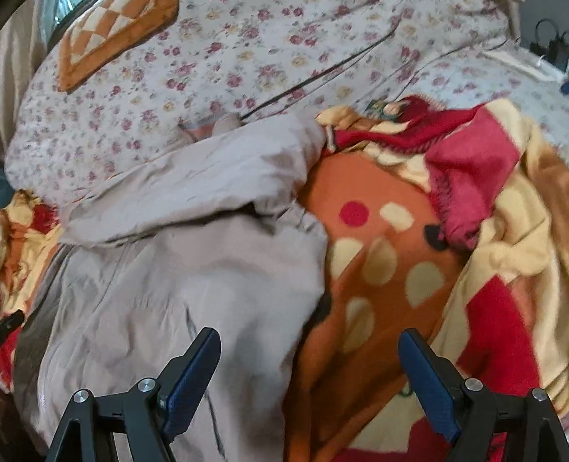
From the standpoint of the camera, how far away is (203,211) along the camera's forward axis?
194 mm

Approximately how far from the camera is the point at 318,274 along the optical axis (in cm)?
15.9

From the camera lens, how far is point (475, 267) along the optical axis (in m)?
0.119

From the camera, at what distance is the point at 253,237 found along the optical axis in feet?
0.618

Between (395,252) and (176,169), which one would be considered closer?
(395,252)

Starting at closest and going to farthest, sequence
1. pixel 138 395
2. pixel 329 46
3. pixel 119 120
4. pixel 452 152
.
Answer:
pixel 138 395 → pixel 452 152 → pixel 329 46 → pixel 119 120

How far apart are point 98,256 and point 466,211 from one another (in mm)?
388

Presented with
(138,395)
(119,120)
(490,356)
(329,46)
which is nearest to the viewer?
(138,395)

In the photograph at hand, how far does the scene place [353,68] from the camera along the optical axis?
0.378 metres

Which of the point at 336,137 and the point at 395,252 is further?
the point at 336,137

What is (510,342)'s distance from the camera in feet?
0.280

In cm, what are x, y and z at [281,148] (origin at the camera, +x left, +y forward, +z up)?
(0.4, 24.6, 8.1)

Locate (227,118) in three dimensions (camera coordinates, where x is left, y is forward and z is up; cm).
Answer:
(9.3, 37.9, 18.1)

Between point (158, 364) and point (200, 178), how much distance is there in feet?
0.609

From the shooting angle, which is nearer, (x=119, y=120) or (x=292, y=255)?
(x=292, y=255)

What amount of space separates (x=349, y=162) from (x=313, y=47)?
10.79 inches

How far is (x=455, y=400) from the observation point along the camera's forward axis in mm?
51

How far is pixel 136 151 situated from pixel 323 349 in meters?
0.544

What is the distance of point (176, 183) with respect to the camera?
28.5cm

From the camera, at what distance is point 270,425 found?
100mm

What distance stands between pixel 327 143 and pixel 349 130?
0.185ft

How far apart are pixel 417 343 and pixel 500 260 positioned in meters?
0.085

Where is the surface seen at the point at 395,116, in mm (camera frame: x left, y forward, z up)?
(-163, 339, 180)
